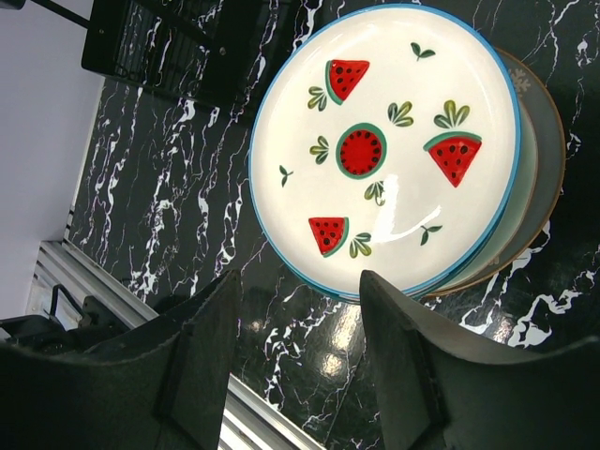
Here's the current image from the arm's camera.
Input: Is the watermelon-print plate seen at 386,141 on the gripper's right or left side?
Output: right
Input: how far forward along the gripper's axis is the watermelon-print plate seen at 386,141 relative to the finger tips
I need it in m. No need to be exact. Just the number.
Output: 0.14
